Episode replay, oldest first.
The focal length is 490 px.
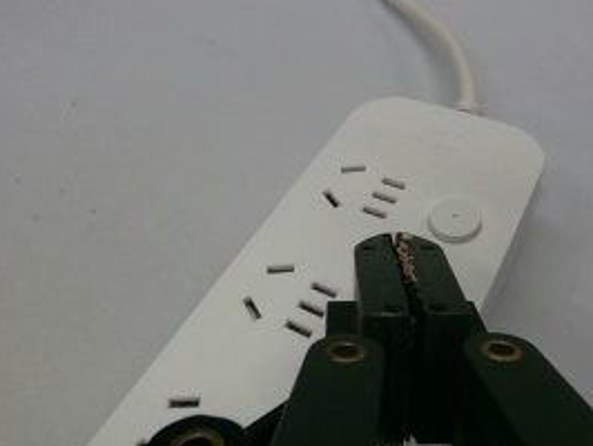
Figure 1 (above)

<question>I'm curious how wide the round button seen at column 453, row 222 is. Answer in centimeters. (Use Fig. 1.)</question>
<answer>Around 1.4 centimeters.</answer>
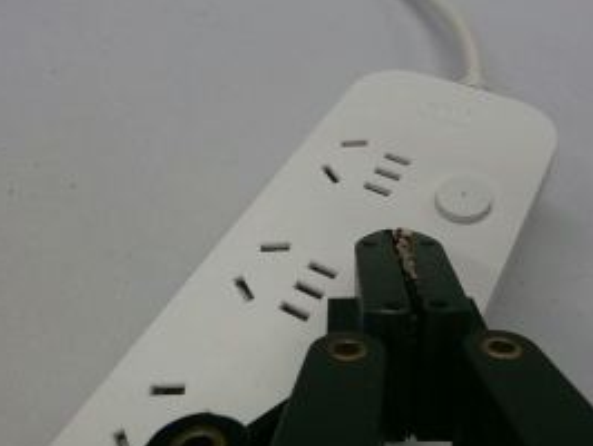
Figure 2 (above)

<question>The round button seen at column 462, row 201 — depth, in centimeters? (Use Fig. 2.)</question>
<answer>Around 12.6 centimeters.</answer>
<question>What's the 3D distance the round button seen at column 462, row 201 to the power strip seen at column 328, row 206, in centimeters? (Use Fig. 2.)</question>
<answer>Around 3.5 centimeters.</answer>
